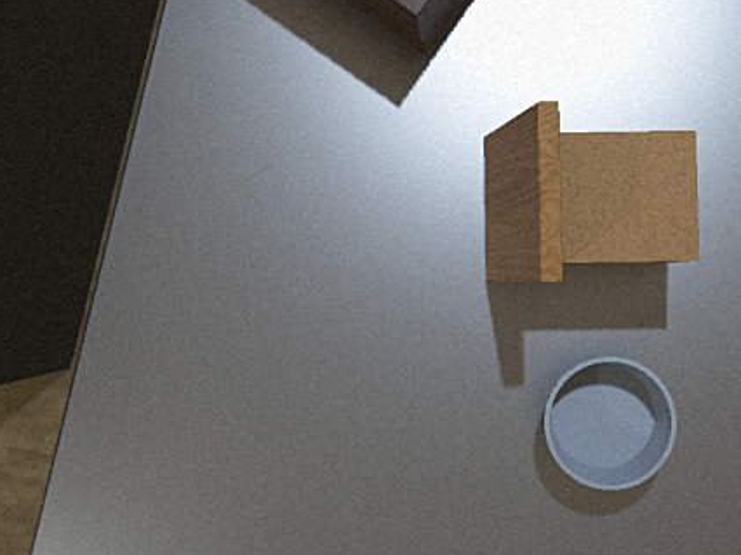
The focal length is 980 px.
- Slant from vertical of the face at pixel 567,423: 90°
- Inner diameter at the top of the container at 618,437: 0.05 m
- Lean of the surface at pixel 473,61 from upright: 90°
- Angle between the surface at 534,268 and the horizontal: 77°
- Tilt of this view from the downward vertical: 5°
